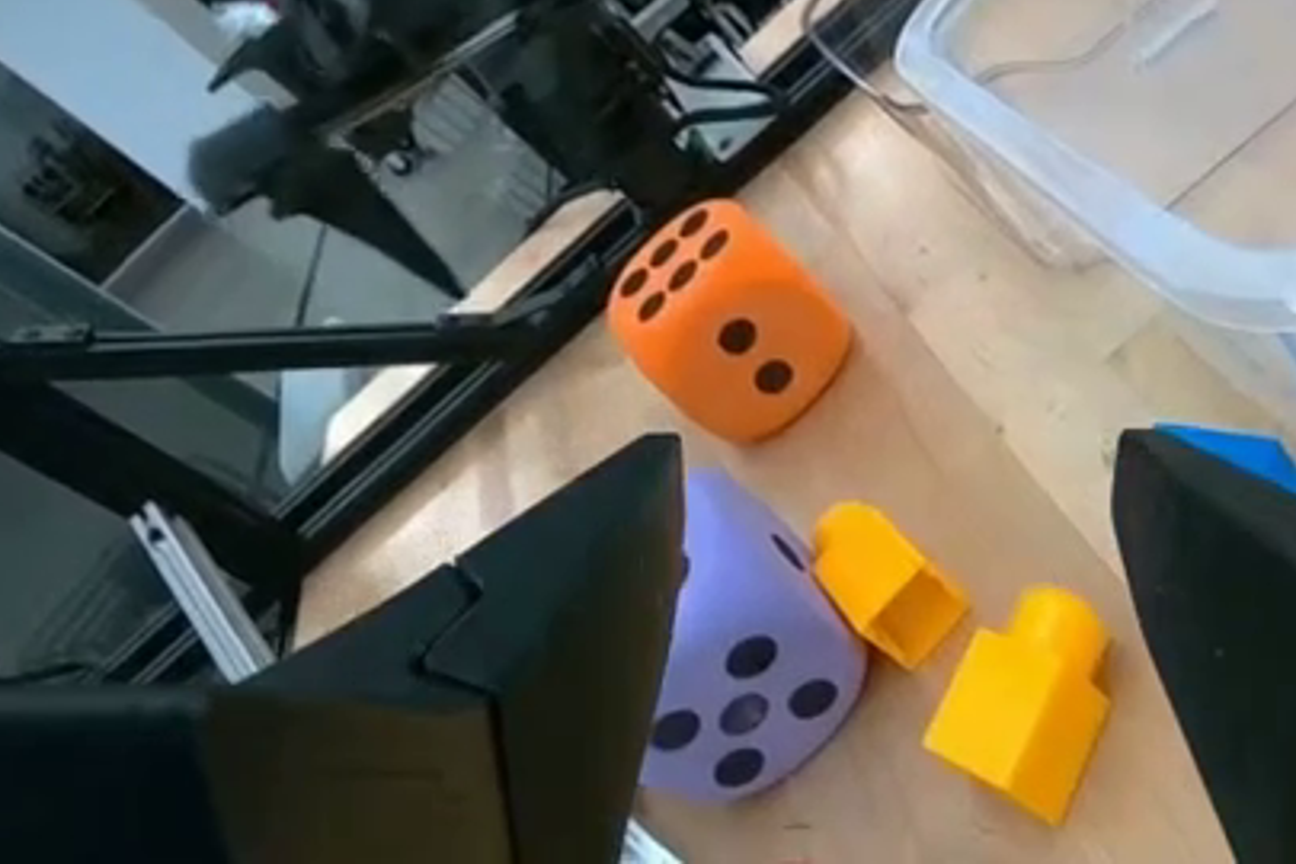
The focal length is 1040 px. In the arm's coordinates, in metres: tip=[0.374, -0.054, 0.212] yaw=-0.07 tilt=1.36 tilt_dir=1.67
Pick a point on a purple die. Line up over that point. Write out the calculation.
Purple die: at (766, 651)
Going straight down, the gripper lands: below the image
Offset right in the image ≈ -0.136 m
Offset up in the image ≈ 0.116 m
Image right, in the arm's axes = (cos(yaw), sin(yaw)) = (cos(-0.07), sin(-0.07)) = (0.998, -0.070)
Image up, in the arm's axes = (-sin(yaw), cos(yaw)) = (0.070, 0.998)
Move = offset right · image right + offset up · image up = -0.136 · (0.998, -0.070) + 0.116 · (0.070, 0.998) = (-0.128, 0.125) m
Goal = tip + move = (0.374, -0.054) + (-0.128, 0.125) = (0.246, 0.071) m
Length of the move = √((-0.128)² + 0.125²) = 0.179 m
Lined up before the move (within 0.02 m)? 0.179 ≥ 0.02, so no
